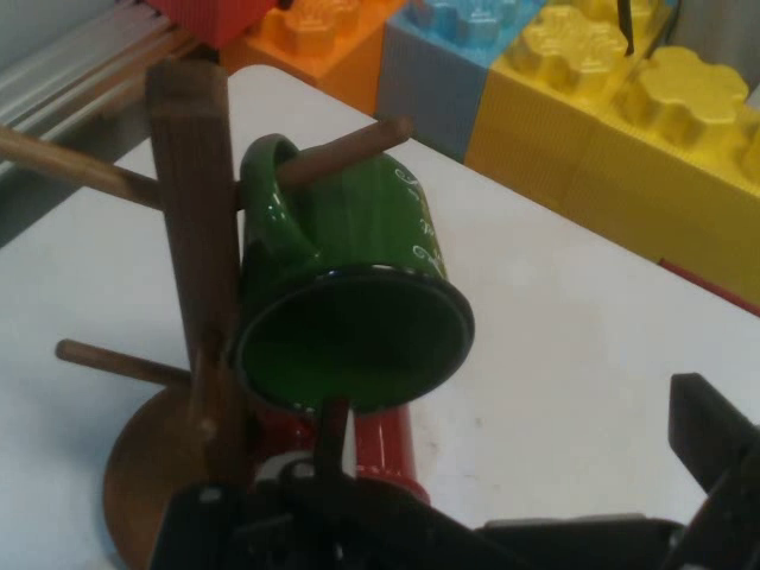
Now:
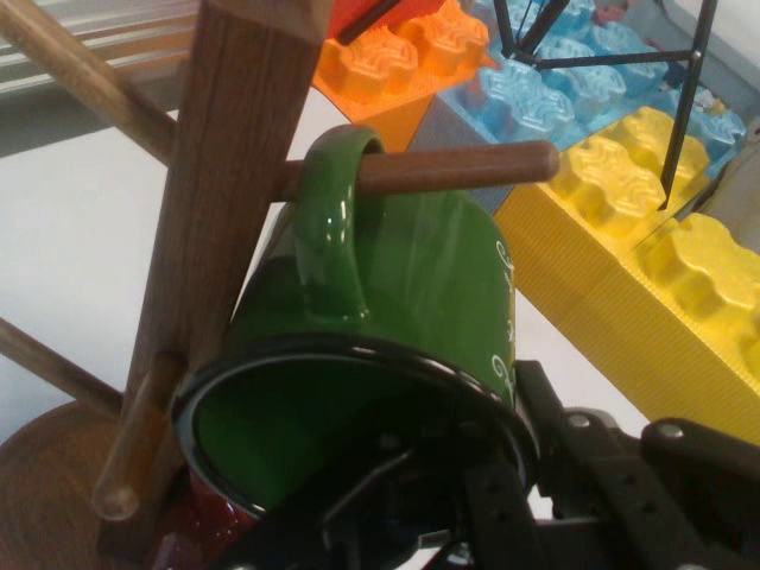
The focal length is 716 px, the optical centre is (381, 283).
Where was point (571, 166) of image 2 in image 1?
[529, 46]
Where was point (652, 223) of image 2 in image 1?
[624, 71]
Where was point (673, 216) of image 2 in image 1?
[644, 57]
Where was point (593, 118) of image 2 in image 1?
out of view
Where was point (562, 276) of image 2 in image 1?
[554, 150]
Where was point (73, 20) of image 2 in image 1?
[47, 80]
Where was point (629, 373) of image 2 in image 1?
[642, 217]
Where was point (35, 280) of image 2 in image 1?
[99, 310]
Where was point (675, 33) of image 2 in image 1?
out of view
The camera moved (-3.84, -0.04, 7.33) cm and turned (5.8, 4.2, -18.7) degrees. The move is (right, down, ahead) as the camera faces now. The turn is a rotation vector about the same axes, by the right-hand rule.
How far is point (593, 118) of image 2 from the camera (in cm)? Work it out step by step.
Match in image 1: out of view, so can't triangulate
Depth: about 100.5 cm
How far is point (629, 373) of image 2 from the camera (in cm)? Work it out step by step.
Match in image 1: (642, 217)
Lens distortion: small
Without the rotation = (642, 217) rotated by (-5.8, -4.2, 18.7) degrees = (581, 366)
Parallax in x = 581 - 629 = -48 px
Pixels from centre = 581 - 381 = 200 px
Depth = (focal length * move right - pixels from centre * move ahead) / parallax = (716 * (-3.84) - 200 * 7.33) / (-48) = (-2749.44 - 1466) / (-48) = -4215.44 / (-48) = 87.8 cm
